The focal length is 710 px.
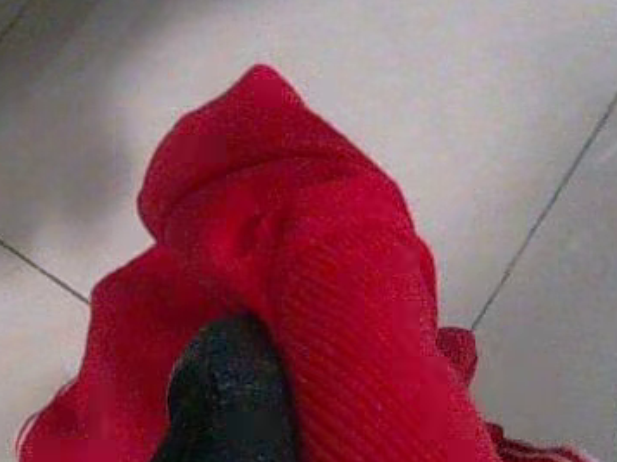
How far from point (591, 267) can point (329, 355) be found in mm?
662

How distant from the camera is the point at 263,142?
0.344 ft

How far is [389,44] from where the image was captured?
0.74 metres

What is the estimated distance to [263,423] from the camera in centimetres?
6.2

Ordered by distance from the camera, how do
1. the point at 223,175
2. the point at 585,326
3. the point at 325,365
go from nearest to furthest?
the point at 325,365
the point at 223,175
the point at 585,326

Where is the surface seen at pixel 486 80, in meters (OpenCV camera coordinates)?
(0.171, -0.145, 0.728)

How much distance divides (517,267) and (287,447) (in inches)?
25.40

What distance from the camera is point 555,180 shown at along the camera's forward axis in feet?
2.29

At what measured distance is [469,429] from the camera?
0.203 ft

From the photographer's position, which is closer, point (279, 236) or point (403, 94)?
point (279, 236)

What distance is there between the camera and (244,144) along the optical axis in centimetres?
10.6

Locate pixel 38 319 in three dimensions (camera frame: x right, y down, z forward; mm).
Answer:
(-268, 87, 672)

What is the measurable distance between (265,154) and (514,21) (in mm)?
703

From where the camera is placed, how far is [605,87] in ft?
2.38

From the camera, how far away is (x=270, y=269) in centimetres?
7.8

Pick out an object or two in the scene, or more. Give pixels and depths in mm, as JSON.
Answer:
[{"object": "red garment", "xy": [348, 317], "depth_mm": 68}]

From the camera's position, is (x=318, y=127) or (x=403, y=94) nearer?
(x=318, y=127)

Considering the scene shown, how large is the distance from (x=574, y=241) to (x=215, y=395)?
0.67 meters
